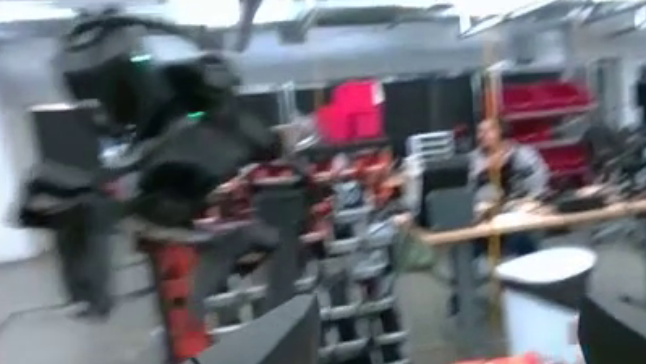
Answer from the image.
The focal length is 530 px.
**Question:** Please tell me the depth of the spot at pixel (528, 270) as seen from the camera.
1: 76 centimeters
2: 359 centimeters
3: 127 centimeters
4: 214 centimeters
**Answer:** 4

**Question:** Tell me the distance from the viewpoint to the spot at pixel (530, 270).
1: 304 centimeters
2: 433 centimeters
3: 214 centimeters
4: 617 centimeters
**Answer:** 3

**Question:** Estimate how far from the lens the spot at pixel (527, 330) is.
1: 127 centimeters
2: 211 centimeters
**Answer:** 2

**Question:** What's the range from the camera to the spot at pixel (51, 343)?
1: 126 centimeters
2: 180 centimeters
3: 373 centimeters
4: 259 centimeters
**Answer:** 3

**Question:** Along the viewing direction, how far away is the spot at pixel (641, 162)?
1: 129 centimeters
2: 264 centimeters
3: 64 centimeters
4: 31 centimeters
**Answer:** 2

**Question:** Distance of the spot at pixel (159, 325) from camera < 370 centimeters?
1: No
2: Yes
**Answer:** 2

